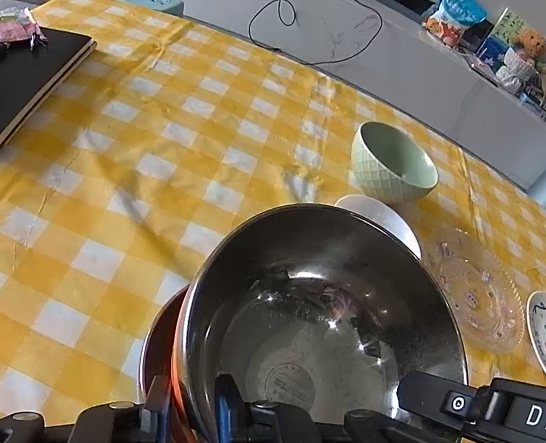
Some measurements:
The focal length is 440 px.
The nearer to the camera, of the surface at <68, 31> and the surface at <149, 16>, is the surface at <68, 31>.
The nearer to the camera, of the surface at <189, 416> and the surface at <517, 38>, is the surface at <189, 416>.
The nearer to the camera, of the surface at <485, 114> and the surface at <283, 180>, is the surface at <283, 180>.
